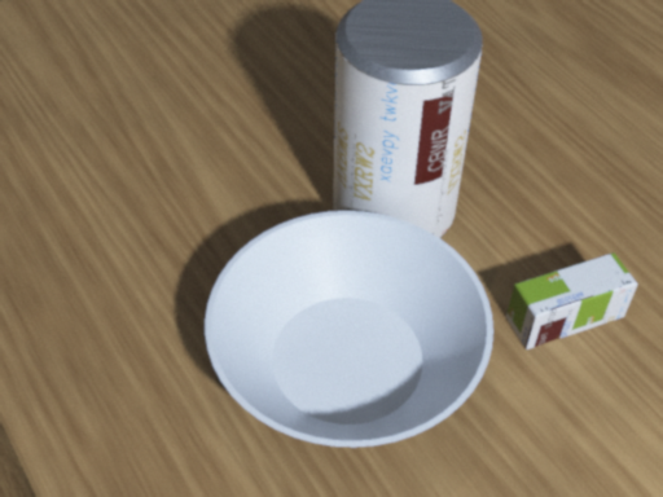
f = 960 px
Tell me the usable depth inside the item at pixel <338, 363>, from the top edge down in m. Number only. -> 0.033
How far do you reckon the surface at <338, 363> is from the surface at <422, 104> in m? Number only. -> 0.127
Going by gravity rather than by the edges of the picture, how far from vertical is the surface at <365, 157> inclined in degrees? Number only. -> 0
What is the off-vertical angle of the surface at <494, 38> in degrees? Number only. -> 90
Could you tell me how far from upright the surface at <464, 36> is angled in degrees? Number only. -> 90
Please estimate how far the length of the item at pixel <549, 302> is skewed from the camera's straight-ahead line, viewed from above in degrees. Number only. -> 68
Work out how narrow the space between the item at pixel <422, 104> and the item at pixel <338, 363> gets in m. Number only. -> 0.006
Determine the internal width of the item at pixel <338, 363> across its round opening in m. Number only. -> 0.123
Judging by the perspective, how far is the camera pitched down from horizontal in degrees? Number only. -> 50
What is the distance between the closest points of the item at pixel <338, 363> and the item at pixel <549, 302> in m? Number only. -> 0.023
